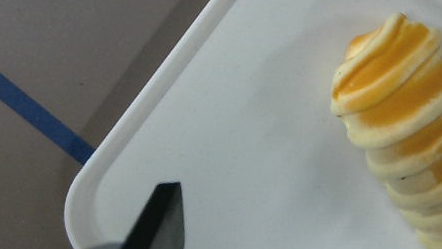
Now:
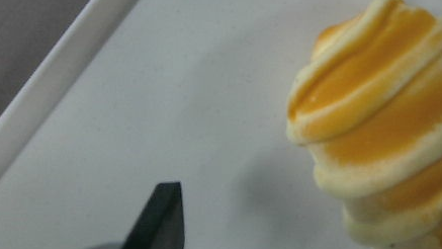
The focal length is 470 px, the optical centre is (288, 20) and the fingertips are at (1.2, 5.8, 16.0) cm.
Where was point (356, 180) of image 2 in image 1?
[380, 136]
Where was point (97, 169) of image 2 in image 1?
[194, 139]
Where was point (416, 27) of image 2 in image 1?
[416, 36]
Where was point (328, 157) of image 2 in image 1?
[360, 122]
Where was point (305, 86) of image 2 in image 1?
[346, 76]
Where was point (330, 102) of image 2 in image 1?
[363, 86]
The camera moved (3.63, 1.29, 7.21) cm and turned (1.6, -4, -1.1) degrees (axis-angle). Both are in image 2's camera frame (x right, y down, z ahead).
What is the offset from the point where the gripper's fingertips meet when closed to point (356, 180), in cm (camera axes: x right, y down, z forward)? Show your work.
Same point in image 1: (380, 136)
Lens distortion: small
With the camera's turn undone = (380, 136) rotated by (-1.6, 4, 1.1) degrees = (413, 154)
Shift in x = 413 − 356 = 57 px
Pixels from centre = 413 − 288 = 125 px
Depth = (focal length × move right − pixels from centre × move ahead) ÷ shift = (470 × 3.63 − 125 × 7.21) ÷ 57 = (1706.1 − 901.25) ÷ 57 = 804.85 ÷ 57 = 14.1 cm
Right of the camera = (x − centre x) × depth ÷ focal length = (356 − 288) × 14.1 ÷ 470 = 2.0 cm
Down from the camera = (y − centre y) × depth ÷ focal length = (180 − 20) × 14.1 ÷ 470 = 4.8 cm
Offset = (right, down, depth) − fingertips = (2.0, 4.8, 14.1) − (1.2, 5.8, 16.0) = (0.8, -1.0, -1.9) cm
Between the fingers? maybe
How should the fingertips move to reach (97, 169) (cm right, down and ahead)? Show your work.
Same point in image 1: (194, 139)
Lens distortion: small
With the camera's turn undone = (194, 139) rotated by (-1.6, 4, 1.1) degrees = (225, 150)
Shift in x = 225 − 97 = 128 px
Pixels from centre = 225 − 288 = -63 px
Depth = (focal length × move right − pixels from centre × move ahead) ÷ shift = (470 × 3.63 − (-63) × 7.21) ÷ 128 = (1706.1 − (-454.23)) ÷ 128 = 2160.33 ÷ 128 = 16.9 cm
Right of the camera = (x − centre x) × depth ÷ focal length = (97 − 288) × 16.9 ÷ 470 = -6.9 cm
Down from the camera = (y − centre y) × depth ÷ focal length = (169 − 20) × 16.9 ÷ 470 = 5.4 cm
Offset = (right, down, depth) − fingertips = (-6.9, 5.4, 16.9) − (1.2, 5.8, 16.0) = (-8.1, -0.4, 0.9) cm
Between the fingers? no
